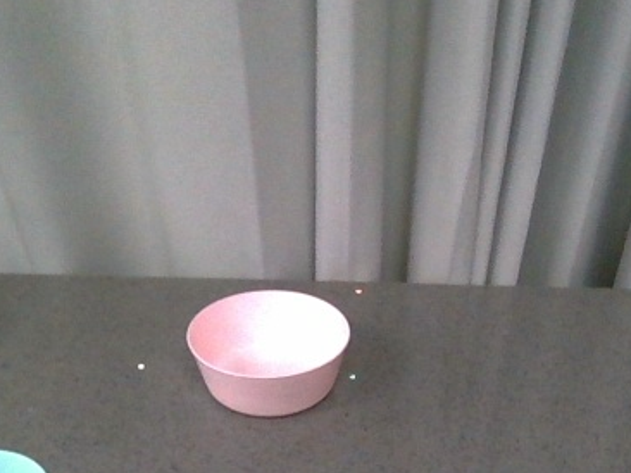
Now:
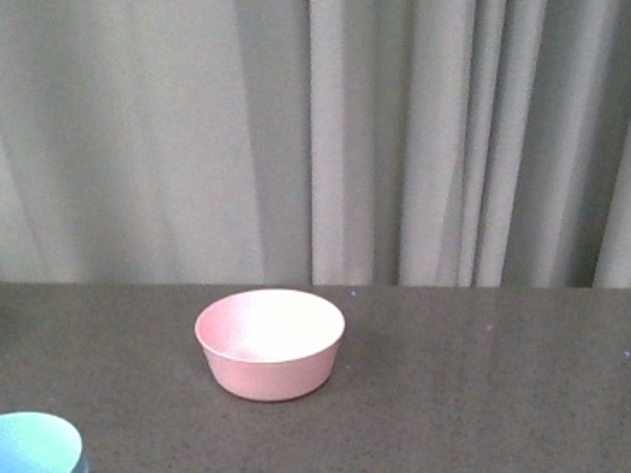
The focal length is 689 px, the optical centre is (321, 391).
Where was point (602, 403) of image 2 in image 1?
[627, 422]
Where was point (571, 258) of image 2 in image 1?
[592, 255]
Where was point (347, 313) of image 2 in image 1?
[352, 315]
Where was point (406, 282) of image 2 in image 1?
[416, 275]
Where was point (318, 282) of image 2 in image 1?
[321, 276]
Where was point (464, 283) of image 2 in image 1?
[478, 279]
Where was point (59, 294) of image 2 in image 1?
[44, 286]
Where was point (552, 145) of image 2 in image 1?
[578, 135]
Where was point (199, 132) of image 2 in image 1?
[194, 115]
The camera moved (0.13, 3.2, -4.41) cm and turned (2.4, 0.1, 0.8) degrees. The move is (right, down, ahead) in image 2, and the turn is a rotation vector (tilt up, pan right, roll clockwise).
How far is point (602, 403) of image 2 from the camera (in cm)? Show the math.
Match in image 1: (627, 422)
Lens distortion: small
Without the rotation = (627, 422) rotated by (-2.4, -0.1, -0.8) degrees = (627, 447)
Parallax in y = 447 - 403 = 44 px
Pixels from centre = 447 - 391 = 56 px
Depth = (focal length × move down - pixels from centre × move ahead) / parallax = (689 × 3.2 - 56 × (-4.41)) / 44 = (2204.8 - (-246.96)) / 44 = 2451.76 / 44 = 55.7 cm
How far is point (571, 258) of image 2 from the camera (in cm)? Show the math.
Match in image 1: (592, 255)
Lens distortion: small
Without the rotation = (592, 255) rotated by (-2.4, -0.1, -0.8) degrees = (587, 281)
Parallax in y = 281 - 258 = 23 px
Pixels from centre = 281 - 391 = -110 px
Depth = (focal length × move down - pixels from centre × move ahead) / parallax = (689 × 3.2 - (-110) × (-4.41)) / 23 = (2204.8 - 485.1) / 23 = 1719.7 / 23 = 74.8 cm
